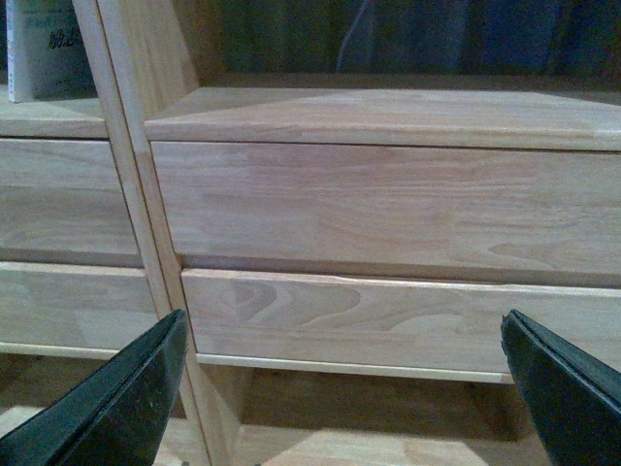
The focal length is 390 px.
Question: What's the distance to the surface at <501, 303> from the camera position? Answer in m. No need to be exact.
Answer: About 0.44 m

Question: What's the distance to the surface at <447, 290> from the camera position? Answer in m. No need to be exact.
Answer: About 0.43 m

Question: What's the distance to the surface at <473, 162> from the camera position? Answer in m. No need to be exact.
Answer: About 0.35 m

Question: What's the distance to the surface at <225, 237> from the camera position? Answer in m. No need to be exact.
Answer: About 0.42 m

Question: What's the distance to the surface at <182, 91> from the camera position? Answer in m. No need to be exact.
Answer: About 0.44 m

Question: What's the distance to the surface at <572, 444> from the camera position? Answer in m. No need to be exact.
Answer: About 0.08 m

